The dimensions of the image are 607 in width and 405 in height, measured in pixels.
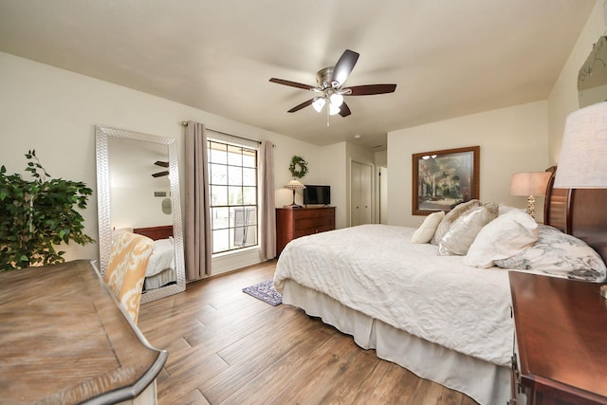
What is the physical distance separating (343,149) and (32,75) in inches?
180

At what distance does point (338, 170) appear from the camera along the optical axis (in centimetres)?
516

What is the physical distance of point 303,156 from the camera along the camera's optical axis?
5004 mm

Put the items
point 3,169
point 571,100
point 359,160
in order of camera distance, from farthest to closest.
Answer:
point 359,160, point 571,100, point 3,169

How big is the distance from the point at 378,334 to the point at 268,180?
3.06m

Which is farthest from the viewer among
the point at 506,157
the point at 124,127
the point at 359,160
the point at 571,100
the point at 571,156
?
the point at 359,160

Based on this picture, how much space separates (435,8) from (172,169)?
319 centimetres

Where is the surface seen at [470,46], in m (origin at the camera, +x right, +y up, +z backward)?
(1.45, 1.35, -1.92)

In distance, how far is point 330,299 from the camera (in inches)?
80.4

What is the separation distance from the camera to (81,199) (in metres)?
2.10

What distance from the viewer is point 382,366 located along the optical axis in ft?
5.23

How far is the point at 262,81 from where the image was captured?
2.46 meters

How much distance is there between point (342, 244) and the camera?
7.07 feet

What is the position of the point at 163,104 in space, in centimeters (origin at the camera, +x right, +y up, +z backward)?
(-187, 130, -296)

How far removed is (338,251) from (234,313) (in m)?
1.30

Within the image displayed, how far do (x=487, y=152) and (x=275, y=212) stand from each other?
3.64 meters

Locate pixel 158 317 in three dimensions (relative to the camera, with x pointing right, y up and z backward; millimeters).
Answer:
(-1469, -1166, -2256)

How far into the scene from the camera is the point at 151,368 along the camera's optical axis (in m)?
0.52

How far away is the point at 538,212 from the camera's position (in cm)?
311

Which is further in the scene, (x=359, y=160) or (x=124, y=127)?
(x=359, y=160)

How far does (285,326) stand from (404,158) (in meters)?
3.60

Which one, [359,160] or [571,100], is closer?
[571,100]

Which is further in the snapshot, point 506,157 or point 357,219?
point 357,219
